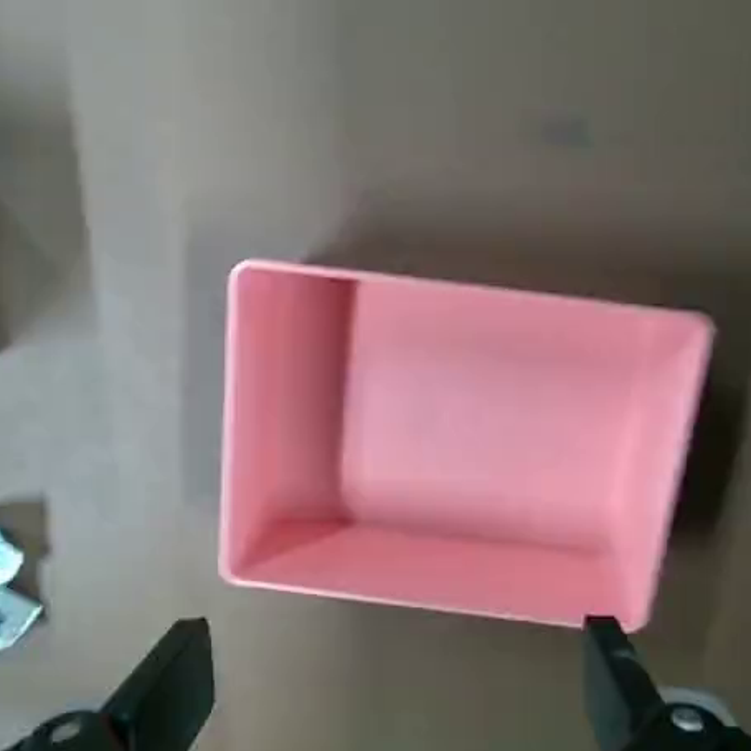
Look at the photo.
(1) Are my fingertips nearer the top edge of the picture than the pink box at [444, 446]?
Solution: no
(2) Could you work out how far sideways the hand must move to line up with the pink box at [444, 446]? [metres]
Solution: right by 0.013 m
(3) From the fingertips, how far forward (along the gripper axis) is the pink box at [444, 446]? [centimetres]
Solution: 39.4 cm
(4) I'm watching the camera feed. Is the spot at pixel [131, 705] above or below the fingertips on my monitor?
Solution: below
